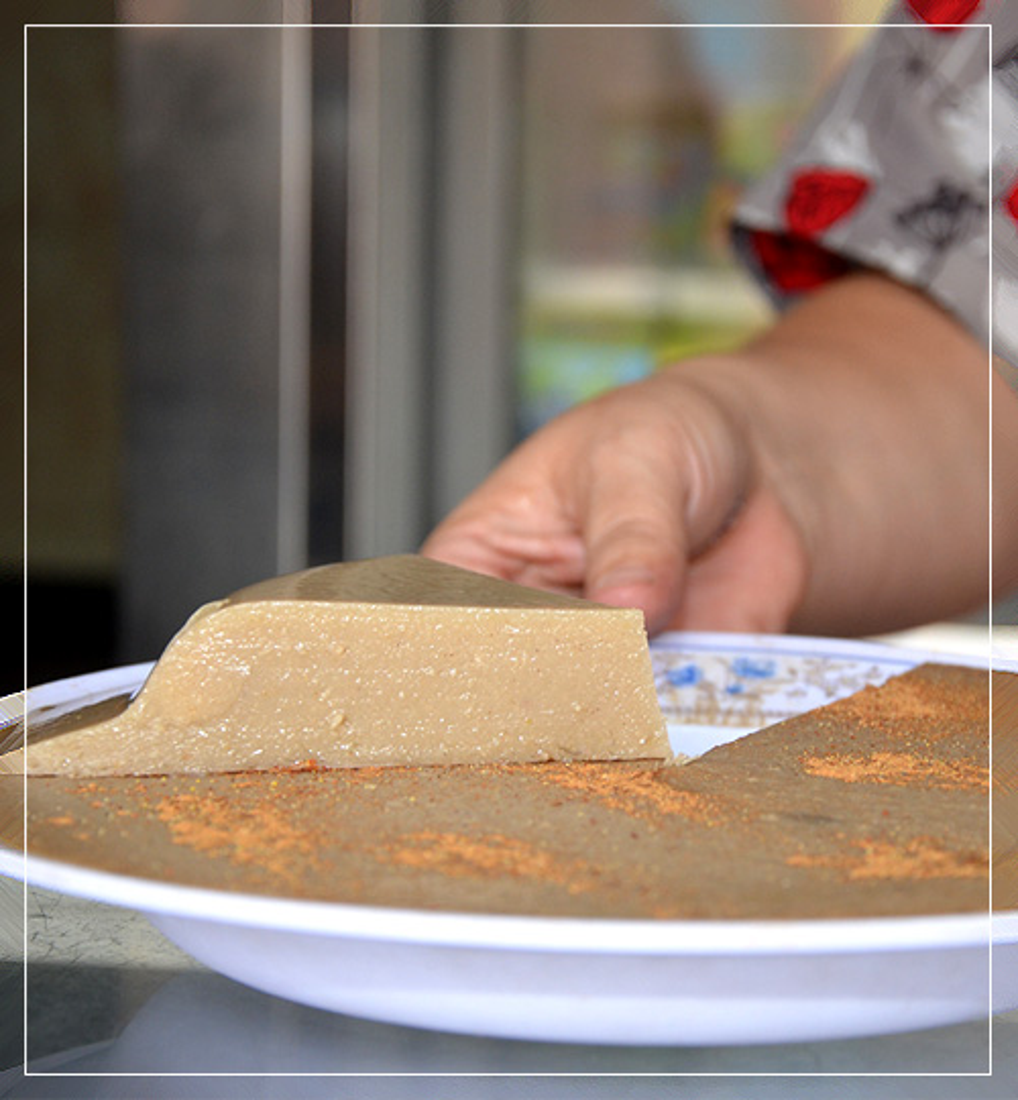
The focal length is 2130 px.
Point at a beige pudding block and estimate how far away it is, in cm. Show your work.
Position in the image: (379, 679)
Edge pixels: (1, 758), (648, 661)
Span in pixels = √((648 - 1)² + (758 - 661)²) = 654 px
Physical span ≈ 12.0 cm
Depth = focal length × physical span / span in pixels = 2130 × 12.0 / 654 = 39.1 cm
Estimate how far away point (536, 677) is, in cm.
39.6
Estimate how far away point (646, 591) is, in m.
0.463
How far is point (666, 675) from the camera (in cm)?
46.4
